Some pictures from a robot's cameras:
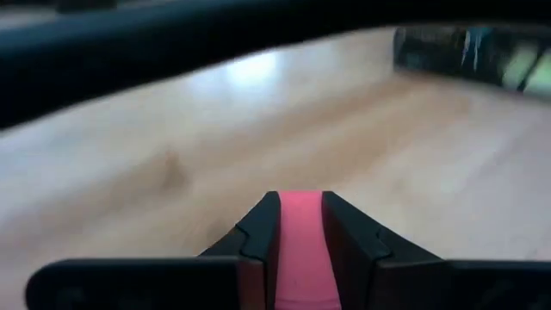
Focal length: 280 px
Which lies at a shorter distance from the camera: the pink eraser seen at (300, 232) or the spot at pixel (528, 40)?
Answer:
Going with the pink eraser seen at (300, 232).
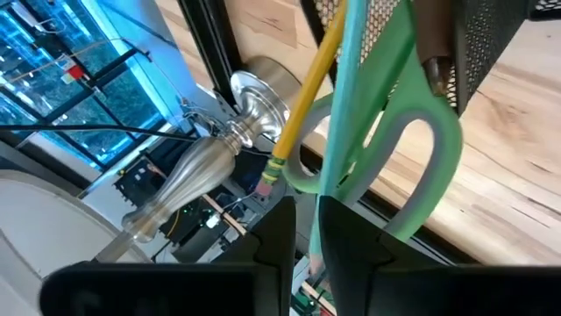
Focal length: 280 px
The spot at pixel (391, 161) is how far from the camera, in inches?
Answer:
It's 12.5 inches away.
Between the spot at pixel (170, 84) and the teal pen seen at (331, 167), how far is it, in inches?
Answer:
Somewhere around 175.6 inches.
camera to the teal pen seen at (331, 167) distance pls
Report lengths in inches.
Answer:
About 4.4 inches from the camera.
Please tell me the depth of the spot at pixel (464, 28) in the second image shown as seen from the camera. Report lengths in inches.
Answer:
Around 3.5 inches.
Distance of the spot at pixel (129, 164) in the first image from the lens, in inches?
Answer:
6.0 inches.
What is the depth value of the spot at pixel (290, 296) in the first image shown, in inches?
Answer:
I'd say 3.0 inches.
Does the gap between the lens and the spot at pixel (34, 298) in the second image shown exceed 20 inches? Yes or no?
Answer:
no
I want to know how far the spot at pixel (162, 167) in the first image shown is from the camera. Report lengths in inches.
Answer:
It's 6.0 inches away.
